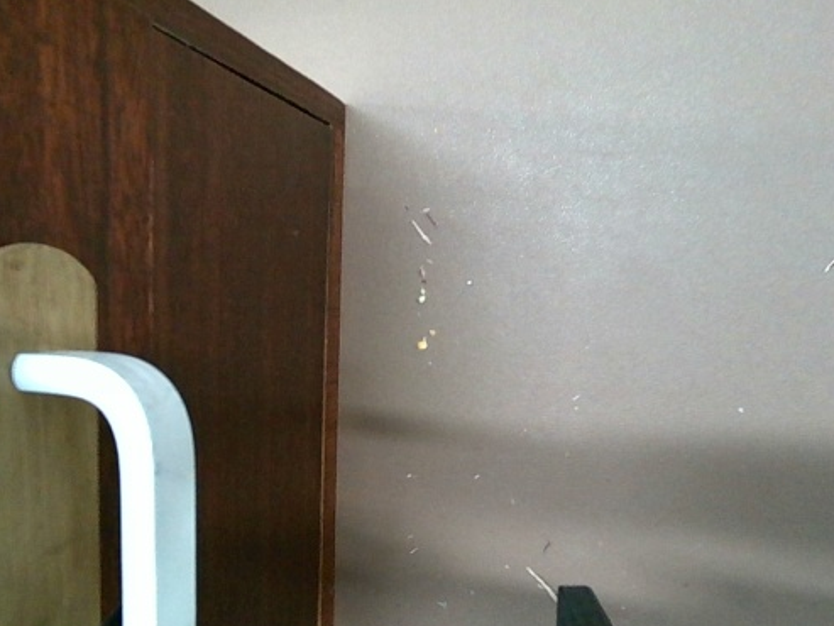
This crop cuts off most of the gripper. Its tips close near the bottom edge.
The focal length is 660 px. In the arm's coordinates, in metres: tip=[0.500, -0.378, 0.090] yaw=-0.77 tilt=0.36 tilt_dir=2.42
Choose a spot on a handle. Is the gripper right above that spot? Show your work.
Handle: pixel (141, 405)
Where the gripper would land: (472, 489)
Error right in the picture ~ -0.021 m
Error up in the picture ~ 0.059 m
Picture right, in the arm's axes = (cos(yaw), sin(yaw)) = (cos(-0.77), sin(-0.77)) = (0.718, -0.696)
Picture up, in the arm's axes = (-sin(yaw), cos(yaw)) = (0.696, 0.718)
Move = error right * picture right + error up * picture up = -0.021 * (0.718, -0.696) + 0.059 * (0.696, 0.718) = (0.026, 0.057) m
New position = tip + move = (0.500, -0.378) + (0.026, 0.057) = (0.526, -0.321) m
Distance to move = sqrt(0.026**2 + 0.057**2) = 0.063 m
Lined up (within 0.02 m)? 0.063 >= 0.02, so no
